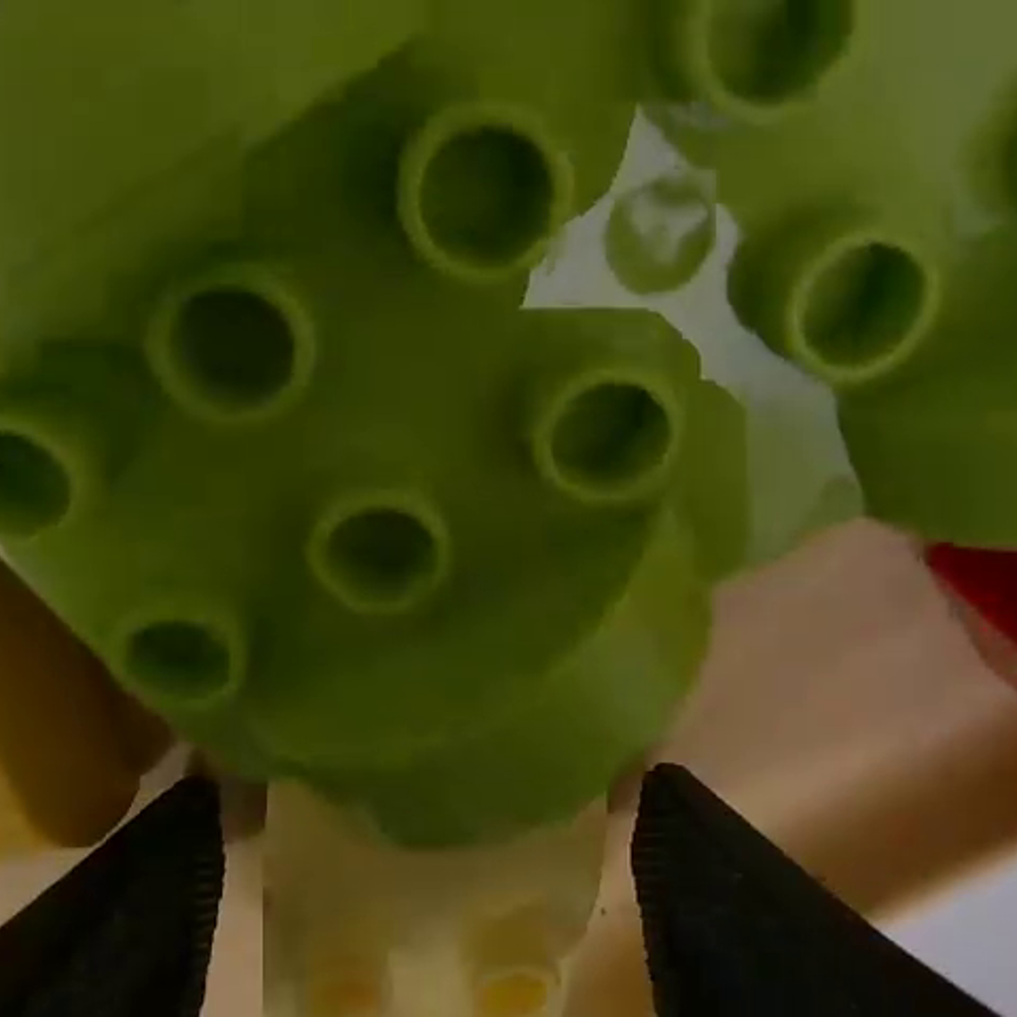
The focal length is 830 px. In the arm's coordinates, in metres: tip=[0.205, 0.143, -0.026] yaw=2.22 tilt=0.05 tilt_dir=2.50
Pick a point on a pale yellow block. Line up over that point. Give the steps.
Pale yellow block: at (433, 888)
Going straight down, the gripper lands at: (433, 816)
Error right in the image ~ 0.000 m
Error up in the image ~ 0.000 m
Image right, in the arm's axes = (cos(yaw), sin(yaw)) = (cos(2.22), sin(2.22)) = (-0.605, 0.797)
Image up, in the arm's axes = (-sin(yaw), cos(yaw)) = (-0.797, -0.605)
Move = error right * image right + error up * image up = 0.000 * (-0.605, 0.797) + 0.000 * (-0.797, -0.605) = (0.000, 0.000) m
Target = tip + move = (0.205, 0.143) + (0.000, 0.000) = (0.205, 0.143) m
Length of the move = sqrt(0.000**2 + 0.000**2) = 0.000 m
Already lined up (within 0.02 m)? 0.000 < 0.02, so yes
